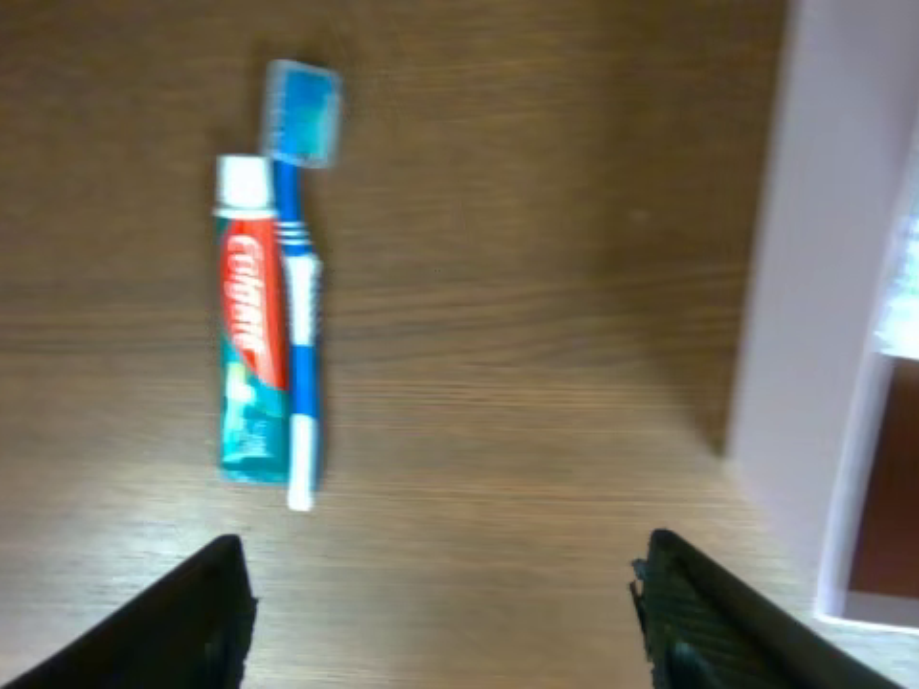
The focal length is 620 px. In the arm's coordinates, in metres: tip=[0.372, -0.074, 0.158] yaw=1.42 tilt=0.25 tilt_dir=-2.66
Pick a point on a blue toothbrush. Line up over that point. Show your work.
Blue toothbrush: pixel (303, 87)
Spot straight below the gripper: (509, 328)
Offset right in the image ≈ -0.077 m
Offset up in the image ≈ 0.090 m
Image right, in the arm's axes = (cos(yaw), sin(yaw)) = (cos(1.42), sin(1.42)) = (0.150, 0.989)
Image up, in the arm's axes = (-sin(yaw), cos(yaw)) = (-0.989, 0.150)
Move = offset right · image right + offset up · image up = -0.077 · (0.150, 0.989) + 0.090 · (-0.989, 0.150) = (-0.101, -0.063) m
Goal = tip + move = (0.372, -0.074) + (-0.101, -0.063) = (0.271, -0.137) m
Distance to move = √((-0.101)² + (-0.063)²) = 0.119 m
Lined up before moving (within 0.02 m)? 0.119 ≥ 0.02, so no
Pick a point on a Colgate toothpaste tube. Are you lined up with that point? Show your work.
Colgate toothpaste tube: pixel (251, 328)
Spot straight below the gripper: (509, 328)
Offset right in the image ≈ -0.101 m
Offset up in the image ≈ 0.000 m
Image right, in the arm's axes = (cos(yaw), sin(yaw)) = (cos(1.42), sin(1.42)) = (0.150, 0.989)
Image up, in the arm's axes = (-sin(yaw), cos(yaw)) = (-0.989, 0.150)
Move = offset right · image right + offset up · image up = -0.101 · (0.150, 0.989) + 0.000 · (-0.989, 0.150) = (-0.015, -0.100) m
Goal = tip + move = (0.372, -0.074) + (-0.015, -0.100) = (0.357, -0.174) m
Distance to move = √((-0.015)² + (-0.100)²) = 0.101 m
Lined up (within 0.02 m)? 0.101 ≥ 0.02, so no
